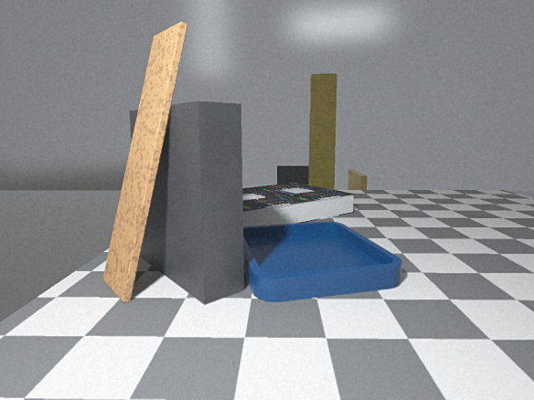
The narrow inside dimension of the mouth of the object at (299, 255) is 105 mm.
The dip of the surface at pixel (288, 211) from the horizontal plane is 90°.
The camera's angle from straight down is 79°.
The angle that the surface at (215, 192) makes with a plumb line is 0°.
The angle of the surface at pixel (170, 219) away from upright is 0°.
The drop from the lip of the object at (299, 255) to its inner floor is 11 mm.
